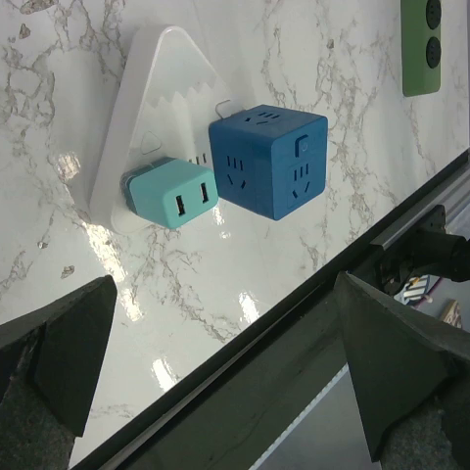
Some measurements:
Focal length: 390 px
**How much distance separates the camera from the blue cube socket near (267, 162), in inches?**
9.4 inches

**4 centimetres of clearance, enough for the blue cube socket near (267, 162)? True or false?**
False

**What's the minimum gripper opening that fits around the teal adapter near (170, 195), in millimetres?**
57 millimetres

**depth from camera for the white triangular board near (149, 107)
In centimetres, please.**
23.4 centimetres

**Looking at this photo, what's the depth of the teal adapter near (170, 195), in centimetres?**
21.0 centimetres

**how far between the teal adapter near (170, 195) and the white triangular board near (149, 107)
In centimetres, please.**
6.4 centimetres

